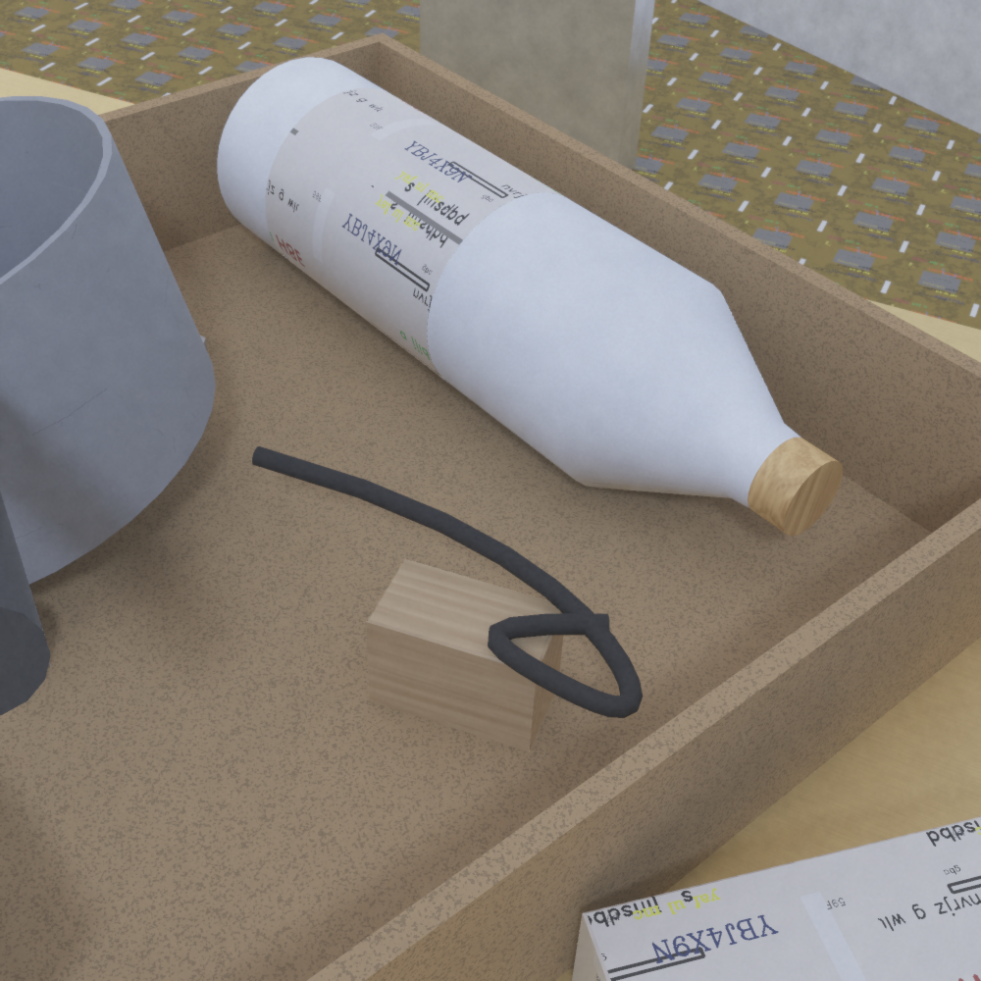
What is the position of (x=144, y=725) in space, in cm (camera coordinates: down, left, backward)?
(7.5, 11.0, -40.9)

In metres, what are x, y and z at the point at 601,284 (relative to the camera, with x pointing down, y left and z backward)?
(-0.072, -0.039, -0.453)

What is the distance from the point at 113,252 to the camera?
399 mm

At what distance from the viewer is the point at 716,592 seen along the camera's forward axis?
0.46 meters

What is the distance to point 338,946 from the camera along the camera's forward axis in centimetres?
35.6

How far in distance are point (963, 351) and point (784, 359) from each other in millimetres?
123

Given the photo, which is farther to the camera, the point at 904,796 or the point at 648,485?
the point at 648,485

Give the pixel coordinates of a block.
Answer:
[454,656]

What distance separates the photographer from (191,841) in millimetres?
379

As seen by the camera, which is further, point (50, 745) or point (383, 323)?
point (383, 323)

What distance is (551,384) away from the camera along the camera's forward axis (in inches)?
17.85

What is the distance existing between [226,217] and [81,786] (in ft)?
1.08

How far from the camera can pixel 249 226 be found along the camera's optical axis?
1.943ft

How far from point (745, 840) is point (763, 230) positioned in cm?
222.9

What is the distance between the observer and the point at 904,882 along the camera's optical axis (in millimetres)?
335

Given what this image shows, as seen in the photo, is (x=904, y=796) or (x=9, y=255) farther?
(x=9, y=255)

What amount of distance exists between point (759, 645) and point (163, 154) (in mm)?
352

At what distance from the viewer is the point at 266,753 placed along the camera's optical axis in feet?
1.32
